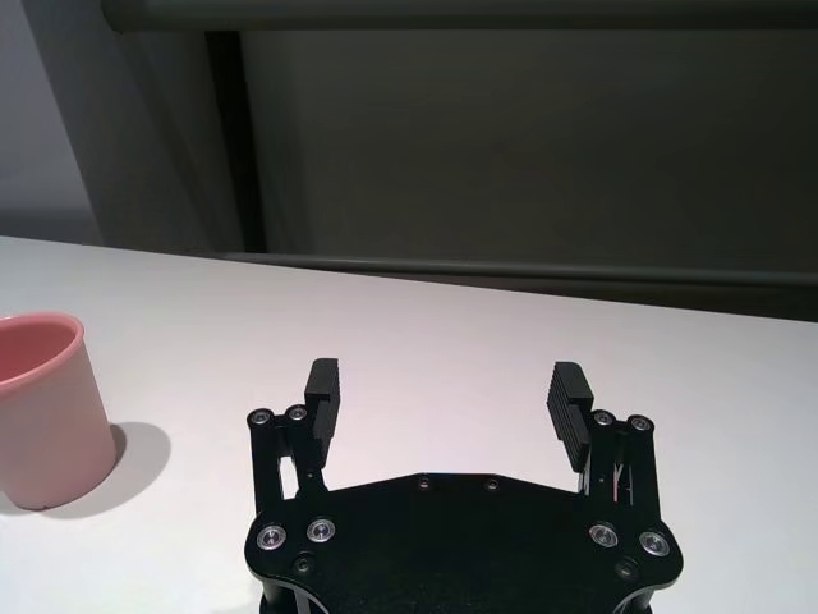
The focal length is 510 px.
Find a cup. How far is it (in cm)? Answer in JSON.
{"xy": [58, 450], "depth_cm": 24.3}
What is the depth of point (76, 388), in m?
0.241
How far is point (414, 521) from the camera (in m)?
0.108
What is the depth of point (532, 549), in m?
0.102
